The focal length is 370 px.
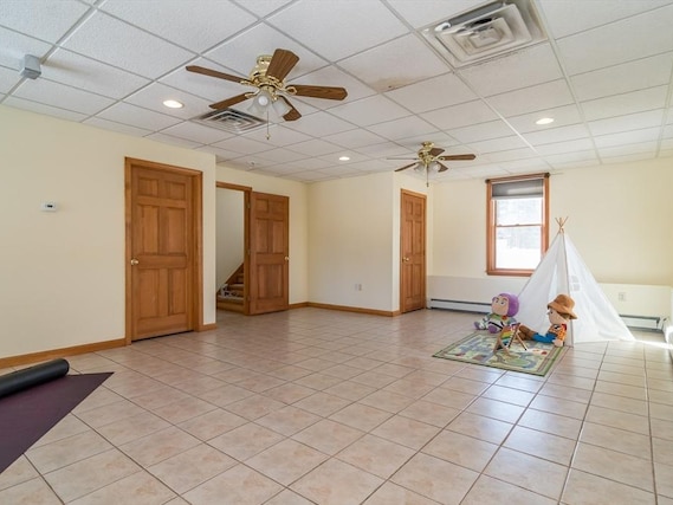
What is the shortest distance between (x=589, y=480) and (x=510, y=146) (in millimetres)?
4312

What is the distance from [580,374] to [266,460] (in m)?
3.21

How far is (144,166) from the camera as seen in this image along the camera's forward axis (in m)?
4.96

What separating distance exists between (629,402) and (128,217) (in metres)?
5.63

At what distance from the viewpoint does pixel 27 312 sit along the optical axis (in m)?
4.00

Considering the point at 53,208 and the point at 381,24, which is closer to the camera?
the point at 381,24

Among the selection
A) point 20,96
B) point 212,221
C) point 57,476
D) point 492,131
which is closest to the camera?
point 57,476

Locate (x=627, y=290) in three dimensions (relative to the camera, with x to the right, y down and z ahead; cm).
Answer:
(448, 58, 566)

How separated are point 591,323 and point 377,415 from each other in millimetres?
3906

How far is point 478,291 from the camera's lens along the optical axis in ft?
23.2

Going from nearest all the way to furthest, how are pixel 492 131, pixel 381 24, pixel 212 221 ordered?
1. pixel 381 24
2. pixel 492 131
3. pixel 212 221

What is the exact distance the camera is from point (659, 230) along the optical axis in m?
5.76

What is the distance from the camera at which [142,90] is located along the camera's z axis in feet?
11.3

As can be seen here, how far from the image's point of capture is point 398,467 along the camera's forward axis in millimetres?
2091

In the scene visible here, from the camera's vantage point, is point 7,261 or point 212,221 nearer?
point 7,261

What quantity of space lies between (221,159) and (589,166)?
6157 mm

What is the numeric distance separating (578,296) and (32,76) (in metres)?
6.50

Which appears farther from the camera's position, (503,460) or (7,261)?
(7,261)

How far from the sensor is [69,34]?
2.57 meters

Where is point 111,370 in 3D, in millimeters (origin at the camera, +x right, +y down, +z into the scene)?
(-2278, 1199, 3775)

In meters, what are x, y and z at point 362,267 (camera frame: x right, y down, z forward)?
(0.51, 0.30, 7.20)

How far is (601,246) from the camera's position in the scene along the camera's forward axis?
624 centimetres

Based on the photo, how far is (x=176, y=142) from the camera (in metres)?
5.08
